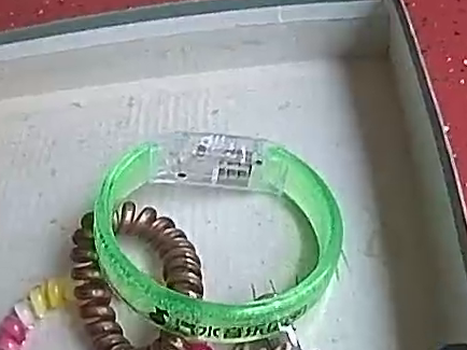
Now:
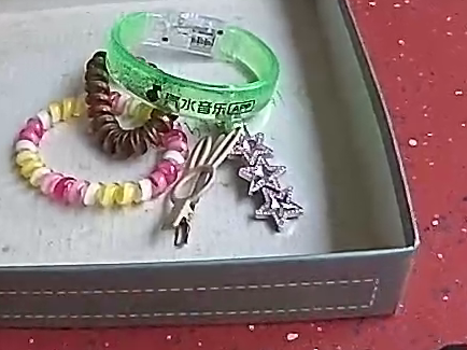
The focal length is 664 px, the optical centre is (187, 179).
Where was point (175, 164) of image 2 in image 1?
out of view
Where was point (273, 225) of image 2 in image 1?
out of view
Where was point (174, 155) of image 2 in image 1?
out of view
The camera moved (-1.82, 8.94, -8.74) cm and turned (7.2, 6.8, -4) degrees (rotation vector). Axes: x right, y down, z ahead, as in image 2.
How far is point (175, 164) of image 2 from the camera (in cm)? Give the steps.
Match in image 1: out of view, so can't triangulate
Estimated depth ≈ 25.4 cm
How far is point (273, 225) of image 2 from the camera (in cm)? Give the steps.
Match in image 1: out of view, so can't triangulate
Estimated depth ≈ 24.1 cm
